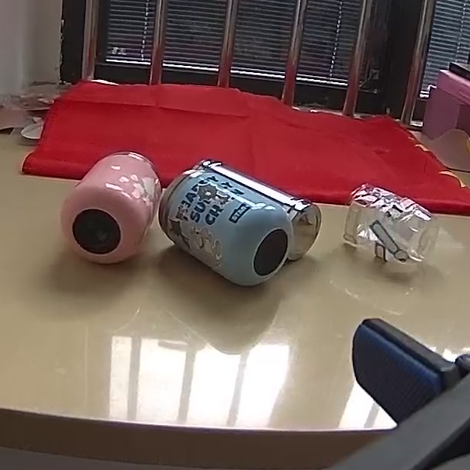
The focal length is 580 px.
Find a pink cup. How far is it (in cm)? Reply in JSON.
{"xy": [110, 208], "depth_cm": 51.7}
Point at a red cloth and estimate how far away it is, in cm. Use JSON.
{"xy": [317, 156], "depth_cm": 84.2}
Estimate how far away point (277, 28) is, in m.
1.12
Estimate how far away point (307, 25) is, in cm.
112.7
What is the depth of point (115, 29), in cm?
116.5
